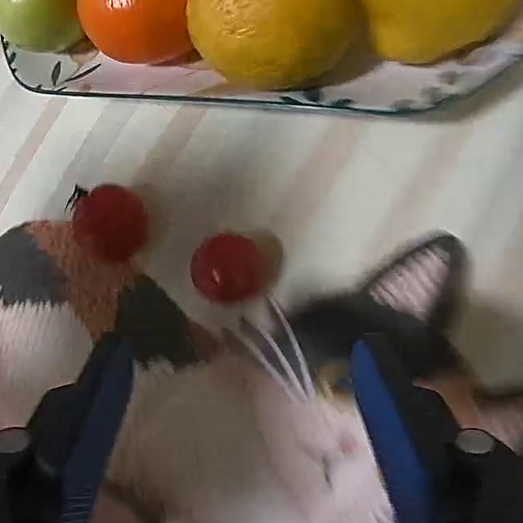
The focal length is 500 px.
Does the small smooth red fruit located at 111,222 measure less than 0.01 metres from side to side? -> No.
Give the depth of the leaf-patterned plate relative to the camera. Give it in metres. Number only. -> 0.171
